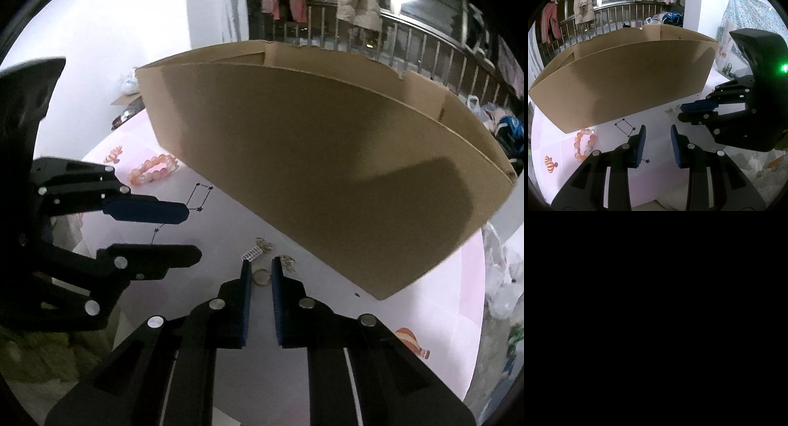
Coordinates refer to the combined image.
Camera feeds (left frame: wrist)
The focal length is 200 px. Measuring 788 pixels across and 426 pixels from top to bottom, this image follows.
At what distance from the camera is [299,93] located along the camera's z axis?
0.06 meters

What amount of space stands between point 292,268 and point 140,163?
0.724 ft

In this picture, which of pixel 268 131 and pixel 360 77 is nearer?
pixel 268 131

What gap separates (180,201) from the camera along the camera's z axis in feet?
0.57

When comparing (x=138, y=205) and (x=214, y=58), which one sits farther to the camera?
(x=214, y=58)

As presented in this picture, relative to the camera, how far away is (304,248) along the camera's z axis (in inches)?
5.51

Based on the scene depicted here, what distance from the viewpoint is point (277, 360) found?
96mm

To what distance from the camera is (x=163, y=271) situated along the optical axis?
0.09m

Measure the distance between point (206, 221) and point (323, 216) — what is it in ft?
0.31

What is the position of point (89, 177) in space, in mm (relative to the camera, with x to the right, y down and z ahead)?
(-119, -28, 101)

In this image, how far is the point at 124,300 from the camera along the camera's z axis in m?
0.12

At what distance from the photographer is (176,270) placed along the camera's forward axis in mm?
133

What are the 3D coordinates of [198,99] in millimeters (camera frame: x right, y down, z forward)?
(-38, -75, 107)

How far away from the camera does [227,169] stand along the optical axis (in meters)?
0.14

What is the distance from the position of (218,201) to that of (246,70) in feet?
0.39

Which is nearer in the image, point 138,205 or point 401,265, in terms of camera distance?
point 401,265
